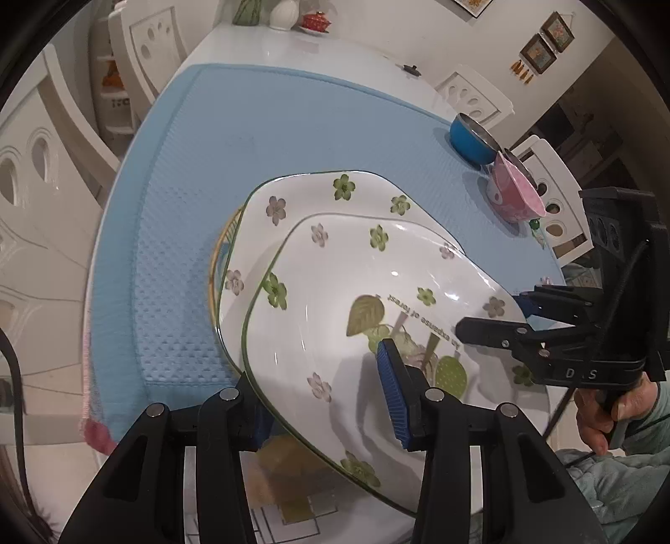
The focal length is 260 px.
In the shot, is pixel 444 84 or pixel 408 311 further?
pixel 444 84

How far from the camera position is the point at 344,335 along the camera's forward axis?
137 millimetres

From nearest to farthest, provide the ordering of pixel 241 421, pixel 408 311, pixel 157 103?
pixel 241 421
pixel 408 311
pixel 157 103

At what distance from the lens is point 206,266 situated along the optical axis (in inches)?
5.66

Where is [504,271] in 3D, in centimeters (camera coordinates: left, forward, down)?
(-21.7, 27.1, -0.9)

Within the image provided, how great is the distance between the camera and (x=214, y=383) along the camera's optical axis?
117 millimetres

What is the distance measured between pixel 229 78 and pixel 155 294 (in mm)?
303

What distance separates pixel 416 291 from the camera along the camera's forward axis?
0.17 meters

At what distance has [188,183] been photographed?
0.16m

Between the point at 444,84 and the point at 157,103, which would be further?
the point at 444,84

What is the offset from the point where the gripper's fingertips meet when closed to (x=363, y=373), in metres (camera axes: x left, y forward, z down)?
(-0.017, 0.003, 0.017)

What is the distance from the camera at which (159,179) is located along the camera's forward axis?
0.507ft

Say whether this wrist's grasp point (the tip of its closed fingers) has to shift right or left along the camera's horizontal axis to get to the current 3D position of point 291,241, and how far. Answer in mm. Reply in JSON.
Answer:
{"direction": "left", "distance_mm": 21}

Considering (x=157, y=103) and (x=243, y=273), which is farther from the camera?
(x=157, y=103)

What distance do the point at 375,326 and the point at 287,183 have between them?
0.10 meters

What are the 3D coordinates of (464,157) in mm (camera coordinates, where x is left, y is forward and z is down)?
(-232, 371, -215)

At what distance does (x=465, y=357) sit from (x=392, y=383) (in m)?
0.10

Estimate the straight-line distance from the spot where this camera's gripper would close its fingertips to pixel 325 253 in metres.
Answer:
0.05

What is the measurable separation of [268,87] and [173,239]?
0.25 metres

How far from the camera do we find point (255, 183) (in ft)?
0.61

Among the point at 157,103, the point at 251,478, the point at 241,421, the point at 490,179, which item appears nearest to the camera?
the point at 241,421

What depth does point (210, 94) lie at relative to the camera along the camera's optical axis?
21.7cm

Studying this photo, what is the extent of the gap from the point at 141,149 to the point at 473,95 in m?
0.92

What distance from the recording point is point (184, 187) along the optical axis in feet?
0.53

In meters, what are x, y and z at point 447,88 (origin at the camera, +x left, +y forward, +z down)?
(-0.416, 0.668, -0.695)

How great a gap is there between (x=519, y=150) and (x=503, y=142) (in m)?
1.00

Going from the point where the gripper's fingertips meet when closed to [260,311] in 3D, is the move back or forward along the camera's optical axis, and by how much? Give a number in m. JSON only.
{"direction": "back", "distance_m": 0.025}
